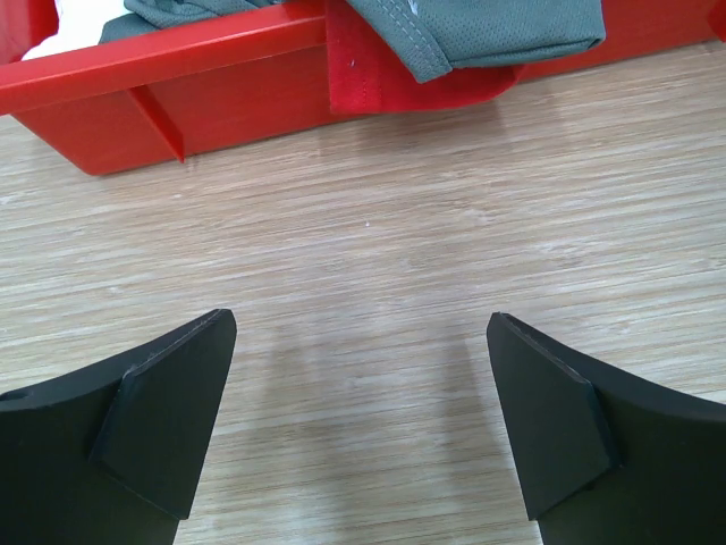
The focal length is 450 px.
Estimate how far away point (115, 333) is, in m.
0.211
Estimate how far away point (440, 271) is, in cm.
20.8
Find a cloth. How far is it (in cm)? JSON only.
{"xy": [86, 19], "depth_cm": 20.0}
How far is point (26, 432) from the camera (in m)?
0.061
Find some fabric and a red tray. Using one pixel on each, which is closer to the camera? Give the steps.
Fabric: at (437, 36), depth ≈ 14.5 cm
Red tray: at (222, 82), depth ≈ 19.8 cm
Comparison: 14.5 < 19.8
Answer: fabric
